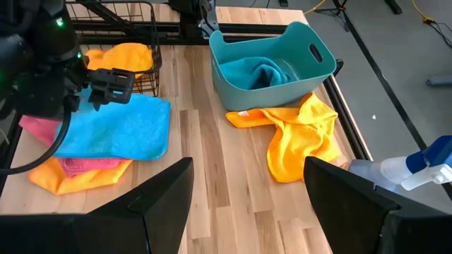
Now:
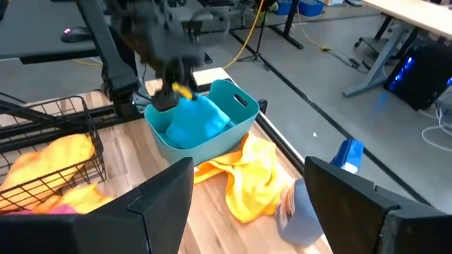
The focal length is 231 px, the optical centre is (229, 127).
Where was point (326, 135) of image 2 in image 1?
[387, 122]
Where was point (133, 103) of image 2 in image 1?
[200, 26]
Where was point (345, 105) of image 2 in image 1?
[424, 95]
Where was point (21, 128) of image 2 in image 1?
[93, 24]
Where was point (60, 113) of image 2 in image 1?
[128, 17]
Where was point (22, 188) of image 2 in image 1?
hidden
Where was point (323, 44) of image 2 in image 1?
[428, 14]
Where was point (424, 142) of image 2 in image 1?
out of view
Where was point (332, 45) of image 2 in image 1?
[440, 18]
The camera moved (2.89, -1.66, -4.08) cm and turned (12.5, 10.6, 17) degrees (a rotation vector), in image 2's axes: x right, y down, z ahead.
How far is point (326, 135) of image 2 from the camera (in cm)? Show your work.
In image 1: (387, 122)
Lens distortion: small
Corrected for the turn = (387, 122) rotated by (-12.5, -10.6, -17) degrees = (331, 134)
Shift in x = 331 - 326 = 5 px, too small to triangulate
Estimated depth ~ 201.8 cm
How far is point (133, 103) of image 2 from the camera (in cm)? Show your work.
In image 1: (200, 26)
Lens distortion: small
Corrected for the turn = (200, 26) rotated by (-12.5, -10.6, -17) degrees = (138, 96)
Shift in y = 96 - 103 = -7 px, too small to triangulate
Estimated depth ~ 69.6 cm
